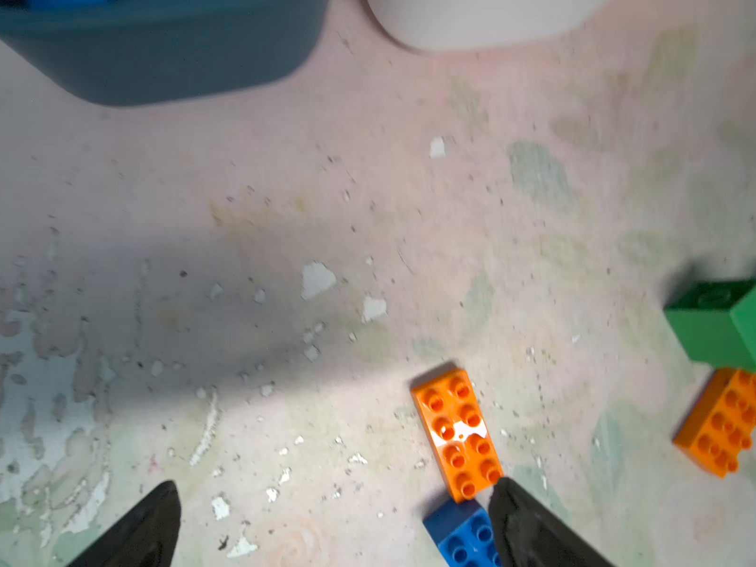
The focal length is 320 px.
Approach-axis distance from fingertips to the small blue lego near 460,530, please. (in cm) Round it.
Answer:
4 centimeters.
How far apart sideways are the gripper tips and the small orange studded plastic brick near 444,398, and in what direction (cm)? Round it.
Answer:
6 centimeters right.
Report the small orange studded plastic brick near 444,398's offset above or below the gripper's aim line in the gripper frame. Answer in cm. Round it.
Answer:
3 centimeters down.
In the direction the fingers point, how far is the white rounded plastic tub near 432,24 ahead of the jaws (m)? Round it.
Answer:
0.15 meters.
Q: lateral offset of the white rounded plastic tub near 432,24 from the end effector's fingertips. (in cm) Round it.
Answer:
6 centimeters right.
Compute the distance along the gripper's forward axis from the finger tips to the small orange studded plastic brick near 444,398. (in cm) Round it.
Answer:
7 centimeters.
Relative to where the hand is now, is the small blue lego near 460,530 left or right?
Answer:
Right.
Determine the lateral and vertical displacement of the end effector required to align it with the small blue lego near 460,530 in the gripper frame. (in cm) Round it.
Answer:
7 centimeters right; 8 centimeters down.
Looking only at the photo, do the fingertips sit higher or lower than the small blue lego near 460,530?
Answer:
Higher.
